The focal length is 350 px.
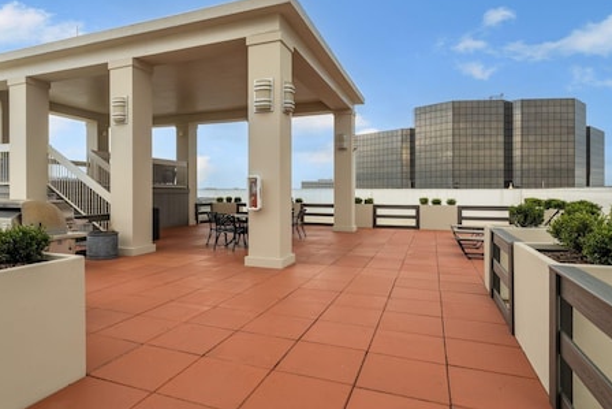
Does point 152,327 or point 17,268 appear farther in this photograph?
point 152,327

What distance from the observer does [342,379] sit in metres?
2.26

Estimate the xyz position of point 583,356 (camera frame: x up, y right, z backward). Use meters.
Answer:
(-0.67, 1.21, -1.69)

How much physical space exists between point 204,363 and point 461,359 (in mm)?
1808

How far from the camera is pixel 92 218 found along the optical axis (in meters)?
7.27

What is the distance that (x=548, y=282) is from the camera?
220cm

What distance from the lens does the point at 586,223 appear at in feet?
9.04

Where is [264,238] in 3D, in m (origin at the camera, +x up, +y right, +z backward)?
(-0.54, -0.69, -5.56)

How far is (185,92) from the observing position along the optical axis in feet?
31.1

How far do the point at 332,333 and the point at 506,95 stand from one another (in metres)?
54.4

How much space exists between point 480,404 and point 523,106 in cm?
5389

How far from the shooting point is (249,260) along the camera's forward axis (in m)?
5.62

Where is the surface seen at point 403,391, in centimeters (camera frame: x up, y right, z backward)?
(-110, 56, -215)

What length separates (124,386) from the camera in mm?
2062

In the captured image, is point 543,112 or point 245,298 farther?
point 543,112

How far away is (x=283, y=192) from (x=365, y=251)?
2.53 meters

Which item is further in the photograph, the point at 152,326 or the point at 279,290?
the point at 279,290

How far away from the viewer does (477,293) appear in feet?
14.4

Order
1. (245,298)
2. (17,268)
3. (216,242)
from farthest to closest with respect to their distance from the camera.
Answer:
(216,242) > (245,298) > (17,268)

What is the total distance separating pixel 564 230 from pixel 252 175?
3961 millimetres

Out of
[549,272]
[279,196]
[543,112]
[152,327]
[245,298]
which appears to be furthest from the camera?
[543,112]

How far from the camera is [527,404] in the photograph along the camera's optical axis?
6.85 feet

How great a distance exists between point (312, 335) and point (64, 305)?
1.80 m
